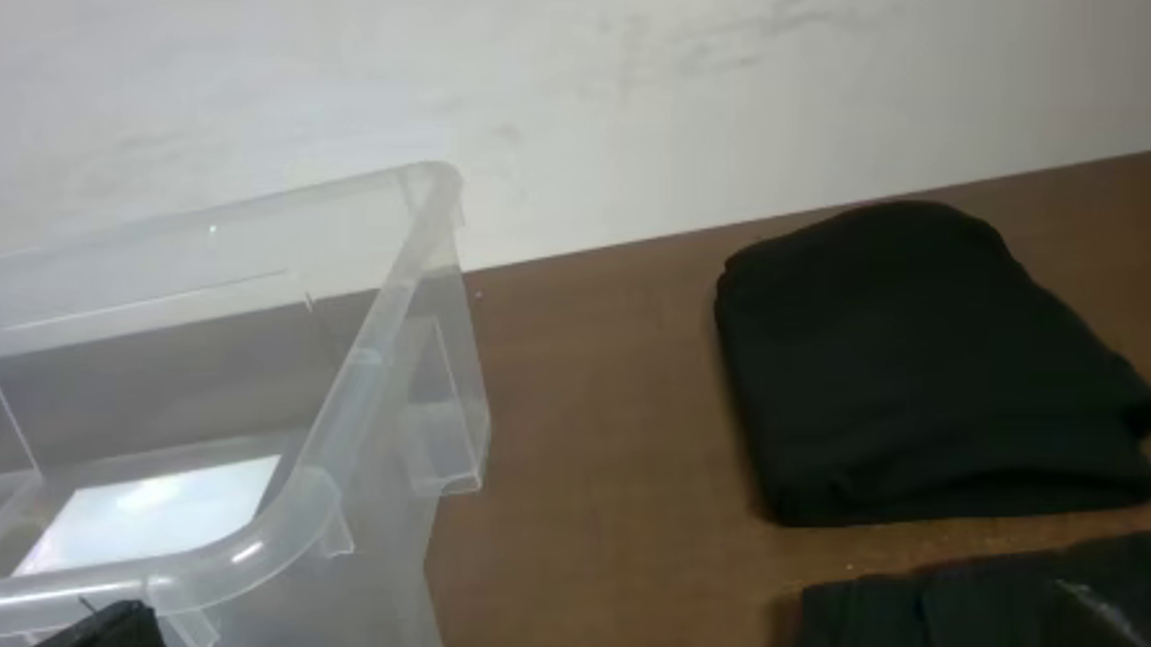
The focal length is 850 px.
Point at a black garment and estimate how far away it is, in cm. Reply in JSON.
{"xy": [941, 401], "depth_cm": 34.1}
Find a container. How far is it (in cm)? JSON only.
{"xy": [149, 414], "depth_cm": 48.5}
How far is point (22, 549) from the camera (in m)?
0.443
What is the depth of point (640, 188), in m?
0.606
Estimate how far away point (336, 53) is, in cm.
57.1
